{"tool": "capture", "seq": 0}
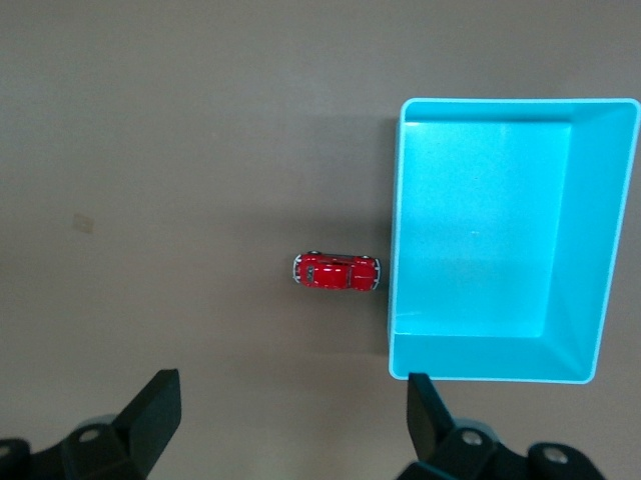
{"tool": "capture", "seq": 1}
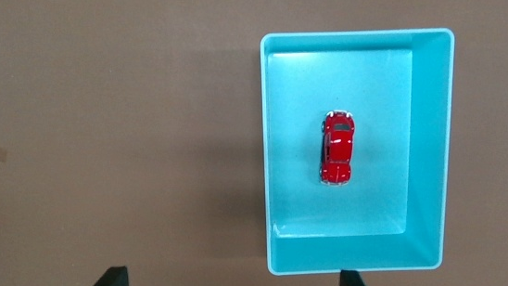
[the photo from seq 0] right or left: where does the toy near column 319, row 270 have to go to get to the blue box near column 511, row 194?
right
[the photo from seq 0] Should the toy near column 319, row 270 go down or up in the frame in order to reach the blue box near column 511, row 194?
up
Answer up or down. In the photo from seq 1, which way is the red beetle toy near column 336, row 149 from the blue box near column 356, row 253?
up
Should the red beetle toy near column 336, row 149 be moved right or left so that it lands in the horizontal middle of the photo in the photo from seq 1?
left
